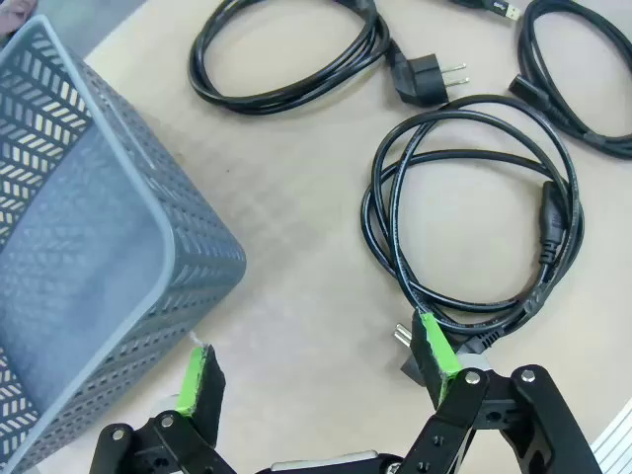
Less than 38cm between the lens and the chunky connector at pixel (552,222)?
yes
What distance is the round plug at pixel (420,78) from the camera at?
22.6cm
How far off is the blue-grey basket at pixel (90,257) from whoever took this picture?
25.7cm
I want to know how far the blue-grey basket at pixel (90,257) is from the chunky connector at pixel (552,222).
35.4cm
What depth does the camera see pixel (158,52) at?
27.4cm
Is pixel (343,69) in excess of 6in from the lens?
yes
